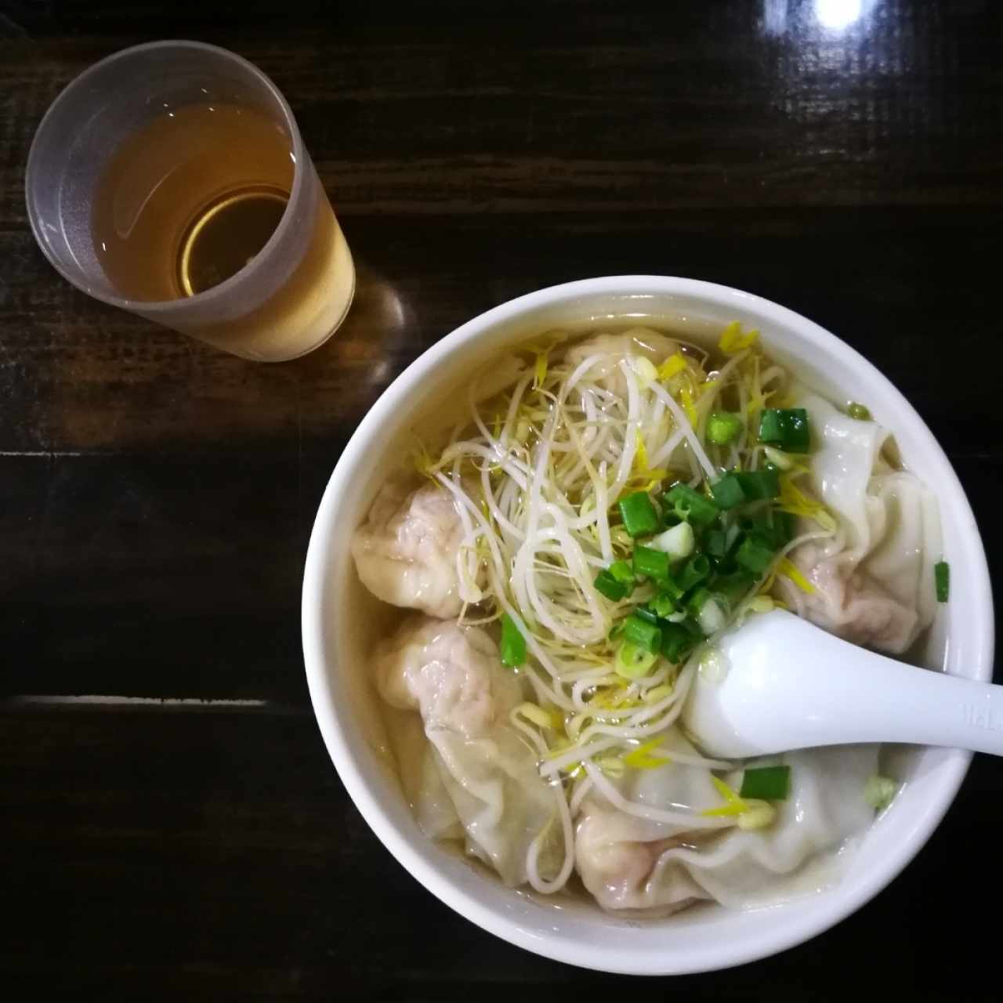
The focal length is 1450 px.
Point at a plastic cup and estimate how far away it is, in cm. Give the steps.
Position in the image: (269, 279)
Opposite edges: (67, 86), (332, 333)
Size in the image = √((332 - 67)² + (333 - 86)²) = 362 px
True size ≈ 10.4 cm
Distance = focal length · true size / size in the image = 1450 · 10.4 / 362 = 41.7 cm
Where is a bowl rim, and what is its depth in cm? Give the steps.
Position in the image: (391, 831)
Opposite edges: (487, 310), (747, 957)
Size in the image = √((747 - 487)² + (957 - 310)²) = 697 px
True size ≈ 17.5 cm
Distance = focal length · true size / size in the image = 1450 · 17.5 / 697 = 36.4 cm
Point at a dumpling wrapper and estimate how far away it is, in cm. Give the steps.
Position in the image: (728, 852)
Opposite edges: (577, 865), (870, 808)
Size in the image = √((870 - 577)² + (865 - 808)²) = 298 px
True size ≈ 7.9 cm
Distance = focal length · true size / size in the image = 1450 · 7.9 / 298 = 38.4 cm
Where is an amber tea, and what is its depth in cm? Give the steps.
Position in the image: (219, 226)
Opposite edges: (125, 140), (334, 327)
Size in the image = √((334 - 125)² + (327 - 140)²) = 280 px
True size ≈ 8.4 cm
Distance = focal length · true size / size in the image = 1450 · 8.4 / 280 = 43.5 cm
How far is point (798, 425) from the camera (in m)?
0.39
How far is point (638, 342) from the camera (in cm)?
39.9
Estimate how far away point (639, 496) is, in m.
0.38
